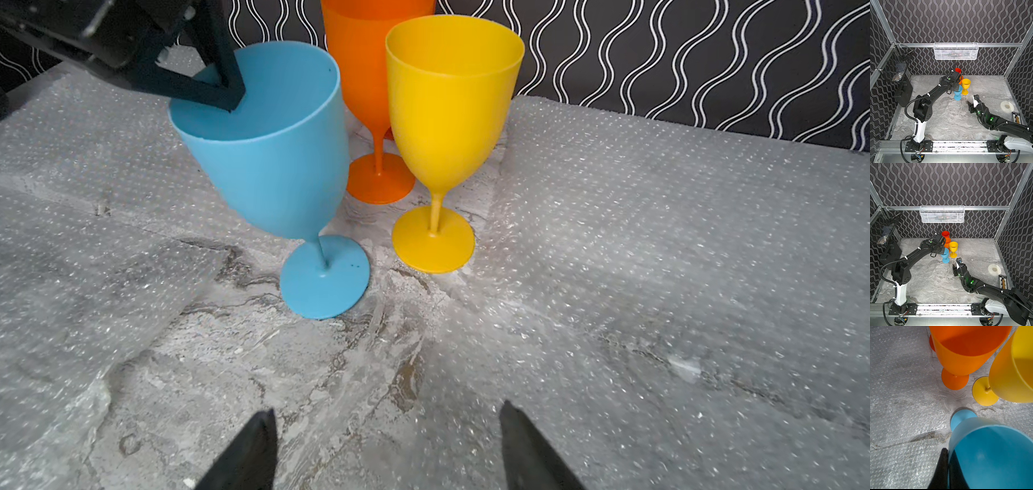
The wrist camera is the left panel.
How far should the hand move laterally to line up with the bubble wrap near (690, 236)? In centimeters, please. 27.3 cm right
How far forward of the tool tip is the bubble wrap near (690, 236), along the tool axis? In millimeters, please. 253 mm
